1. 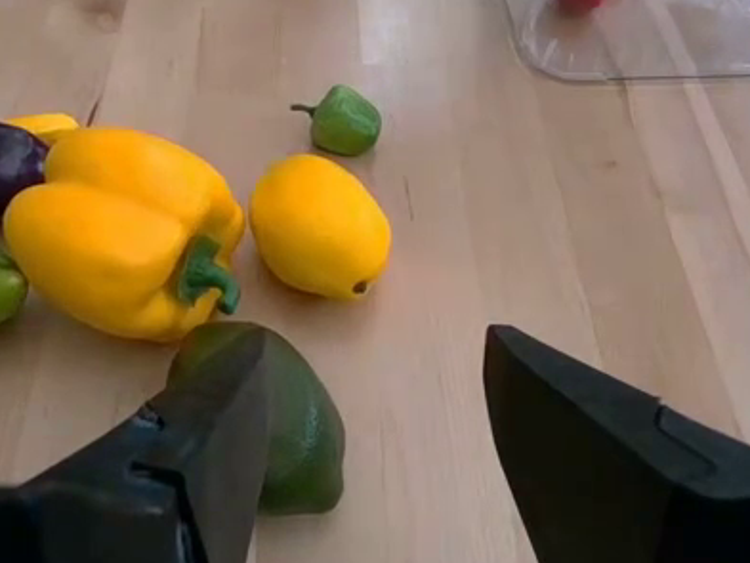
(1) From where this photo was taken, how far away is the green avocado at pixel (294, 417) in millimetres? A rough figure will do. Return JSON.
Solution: {"value_mm": 197}
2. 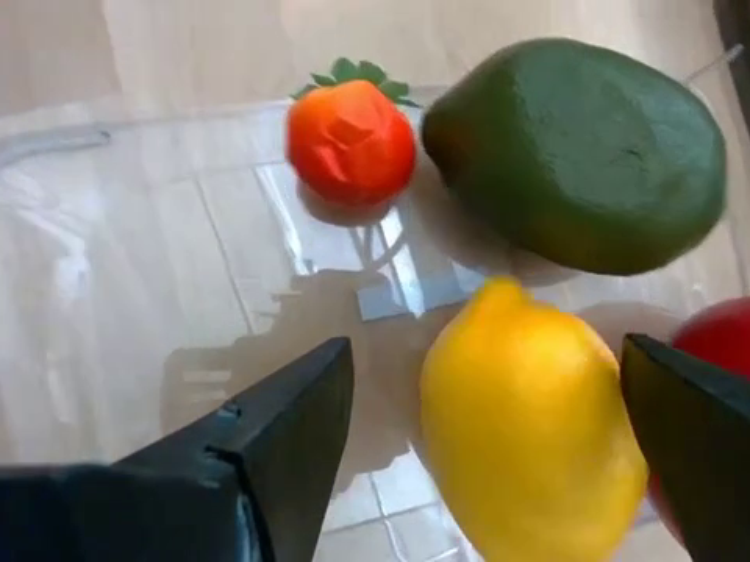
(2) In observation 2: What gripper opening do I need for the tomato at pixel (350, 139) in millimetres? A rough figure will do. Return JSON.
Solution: {"value_mm": 31}
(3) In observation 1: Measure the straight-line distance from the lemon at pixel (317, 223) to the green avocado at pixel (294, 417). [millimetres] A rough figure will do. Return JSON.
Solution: {"value_mm": 78}
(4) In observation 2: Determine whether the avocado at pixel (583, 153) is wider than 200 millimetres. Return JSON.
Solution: {"value": false}
